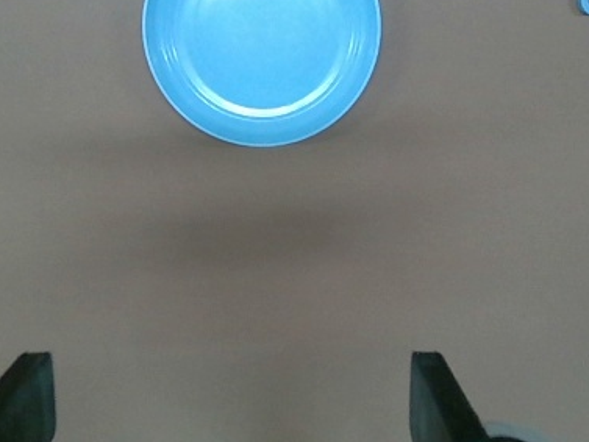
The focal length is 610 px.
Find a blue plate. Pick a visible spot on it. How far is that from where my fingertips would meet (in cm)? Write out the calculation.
Where the fingertips would meet: at (234, 365), depth ~ 16.4 cm
Blue plate: at (261, 19), depth ~ 51.8 cm
Ahead = object depth - fingertip depth = 51.8 - 16.4 = 35.4 cm
Right of the fingertips ~ 0.1 cm
Down from the fingertips ~ -16.2 cm
Straight-line distance = sqrt(ahead**2 + right**2 + down**2) = sqrt(35.4**2 + 0.1**2 + (-16.2)**2) = 38.9 cm
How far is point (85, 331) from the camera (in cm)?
58.3
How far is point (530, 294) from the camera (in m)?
0.586
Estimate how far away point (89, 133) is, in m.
0.541
